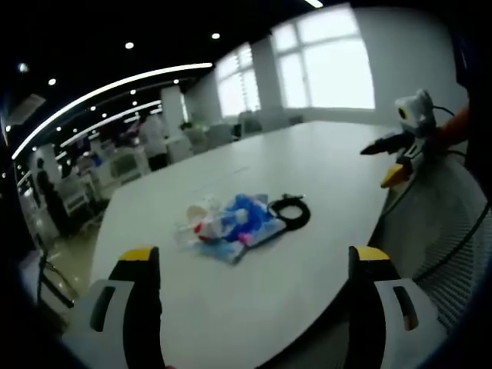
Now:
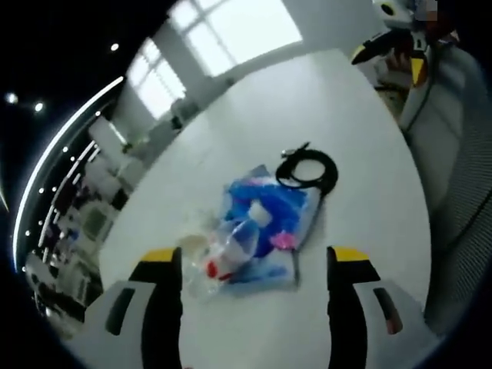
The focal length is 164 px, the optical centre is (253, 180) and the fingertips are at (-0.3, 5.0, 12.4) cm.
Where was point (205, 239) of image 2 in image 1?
[206, 213]
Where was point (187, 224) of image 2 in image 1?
[202, 201]
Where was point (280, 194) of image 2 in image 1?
[260, 213]
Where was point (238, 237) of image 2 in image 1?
[222, 220]
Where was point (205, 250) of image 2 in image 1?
[202, 217]
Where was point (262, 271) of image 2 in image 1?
[223, 248]
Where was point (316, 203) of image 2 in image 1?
[277, 229]
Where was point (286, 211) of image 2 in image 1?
[257, 223]
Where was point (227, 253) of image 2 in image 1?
[213, 224]
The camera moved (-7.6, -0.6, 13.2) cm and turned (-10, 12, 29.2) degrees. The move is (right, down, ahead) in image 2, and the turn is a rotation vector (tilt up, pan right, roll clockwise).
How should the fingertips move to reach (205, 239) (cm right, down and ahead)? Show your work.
In image 1: (206, 213)
Lens distortion: small
Without the rotation = (206, 213) rotated by (10, -12, -29.2) degrees = (186, 215)
Shift in y = 215 - 239 = -24 px
Pixels from centre = 215 - 180 = 35 px
Depth = (focal length * move down - pixels from centre * move ahead) / shift = (164 * (-0.6) - 35 * 13.2) / (-24) = (-98.4 - 462) / (-24) = -560.4 / (-24) = 23.3 cm
Right of the camera ≈ -7.3 cm
Down from the camera ≈ 9.1 cm
From the fingertips = (right, down, depth) - fingertips = (-7.3, 9.1, 23.3) - (-0.3, 5.0, 12.4) = (-7.0, 4.1, 10.9) cm
Would closing now pinch that exact spot? no
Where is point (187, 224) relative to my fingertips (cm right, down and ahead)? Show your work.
In image 1: (202, 201)
Lens distortion: small
Without the rotation = (202, 201) rotated by (10, -12, -29.2) degrees = (175, 206)
Shift in y = 206 - 224 = -18 px
Pixels from centre = 206 - 180 = 26 px
Depth = (focal length * move down - pixels from centre * move ahead) / shift = (164 * (-0.6) - 26 * 13.2) / (-18) = (-98.4 - 343.2) / (-18) = -441.6 / (-18) = 24.5 cm
Right of the camera ≈ -10.6 cm
Down from the camera ≈ 7.1 cm
From the fingertips = (right, down, depth) - fingertips = (-10.6, 7.1, 24.5) - (-0.3, 5.0, 12.4) = (-10.3, 2.1, 12.1) cm
Would closing now pinch that exact spot? no
